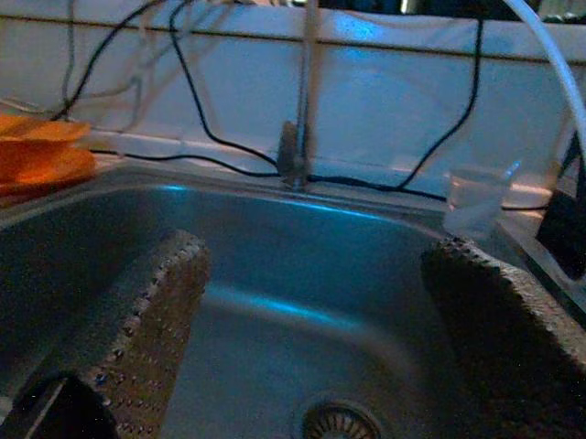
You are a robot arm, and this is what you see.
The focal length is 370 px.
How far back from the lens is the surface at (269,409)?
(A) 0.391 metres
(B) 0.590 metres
(A) 0.391 metres
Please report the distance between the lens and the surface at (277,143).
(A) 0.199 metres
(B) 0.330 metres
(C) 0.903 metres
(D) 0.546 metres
(D) 0.546 metres
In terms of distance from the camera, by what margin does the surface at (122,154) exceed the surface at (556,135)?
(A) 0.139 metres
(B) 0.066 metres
(A) 0.139 metres
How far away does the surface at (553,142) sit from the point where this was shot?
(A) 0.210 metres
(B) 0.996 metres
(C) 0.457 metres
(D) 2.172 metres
(C) 0.457 metres
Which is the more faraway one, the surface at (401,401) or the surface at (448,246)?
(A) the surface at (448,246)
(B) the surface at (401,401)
(B) the surface at (401,401)
